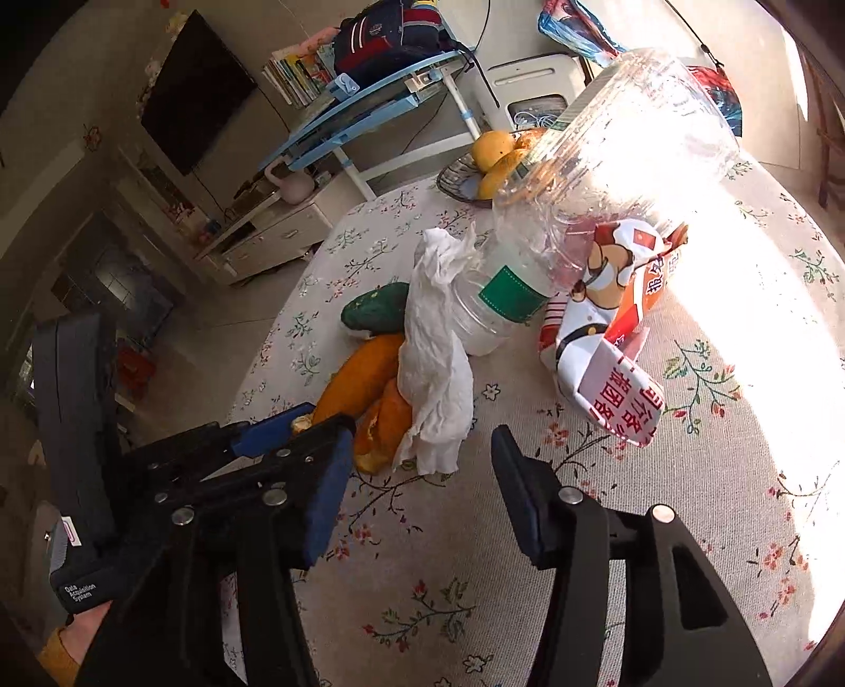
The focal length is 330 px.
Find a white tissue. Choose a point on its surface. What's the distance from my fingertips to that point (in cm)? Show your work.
Where the fingertips would meet: at (425, 444), depth ≈ 12.9 cm
White tissue: at (435, 375), depth ≈ 12.5 cm
Ahead = object depth - fingertip depth = 12.5 - 12.9 = -0.4 cm
Right of the fingertips ≈ 0.4 cm
Down from the fingertips ≈ -2.9 cm
Straight-line distance = sqrt(ahead^2 + right^2 + down^2) = sqrt((-0.4)^2 + 0.4^2 + (-2.9)^2) = 3.0 cm
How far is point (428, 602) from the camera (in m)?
0.104
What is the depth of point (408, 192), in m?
0.345
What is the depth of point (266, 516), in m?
0.061
